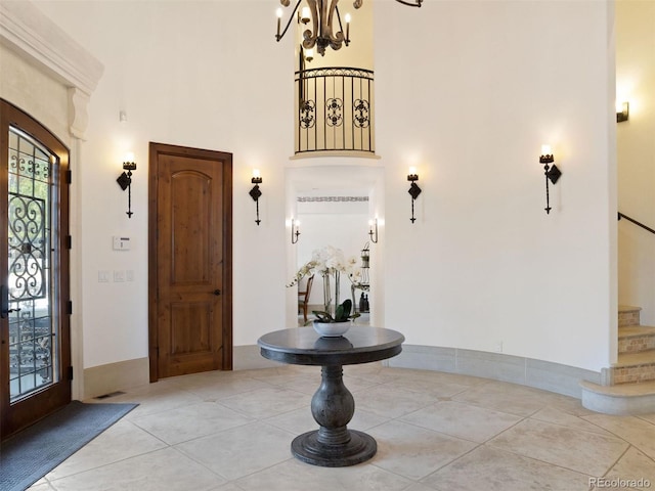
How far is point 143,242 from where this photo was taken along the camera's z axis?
5090mm

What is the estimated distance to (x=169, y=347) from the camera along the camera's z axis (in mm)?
5301

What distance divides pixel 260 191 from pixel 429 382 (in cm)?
299

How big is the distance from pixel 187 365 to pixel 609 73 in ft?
17.3

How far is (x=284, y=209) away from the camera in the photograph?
5.96 metres

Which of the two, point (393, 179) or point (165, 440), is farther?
point (393, 179)

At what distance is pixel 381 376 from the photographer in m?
5.34

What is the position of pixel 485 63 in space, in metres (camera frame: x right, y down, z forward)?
(1.79, -2.05, 5.28)

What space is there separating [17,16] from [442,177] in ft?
14.2

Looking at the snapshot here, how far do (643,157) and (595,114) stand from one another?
4.78 ft

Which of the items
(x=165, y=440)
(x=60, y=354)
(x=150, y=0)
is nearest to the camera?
(x=165, y=440)

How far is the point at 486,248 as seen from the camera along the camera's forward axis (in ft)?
17.3

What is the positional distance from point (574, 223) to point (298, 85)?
13.6 feet

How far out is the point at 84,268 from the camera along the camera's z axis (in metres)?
4.53

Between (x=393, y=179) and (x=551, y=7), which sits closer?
(x=551, y=7)

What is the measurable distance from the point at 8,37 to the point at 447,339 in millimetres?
5043

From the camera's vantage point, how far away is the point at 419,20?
5.78m

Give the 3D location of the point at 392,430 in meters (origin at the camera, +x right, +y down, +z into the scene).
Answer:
(0.50, 1.43, 3.61)

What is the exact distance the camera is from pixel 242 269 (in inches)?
226

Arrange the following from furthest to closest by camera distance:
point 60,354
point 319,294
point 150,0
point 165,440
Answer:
point 319,294
point 150,0
point 60,354
point 165,440

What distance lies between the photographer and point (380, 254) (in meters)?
6.23

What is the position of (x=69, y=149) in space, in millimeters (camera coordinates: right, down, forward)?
(-2419, -896, 4367)

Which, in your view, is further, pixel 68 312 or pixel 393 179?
pixel 393 179
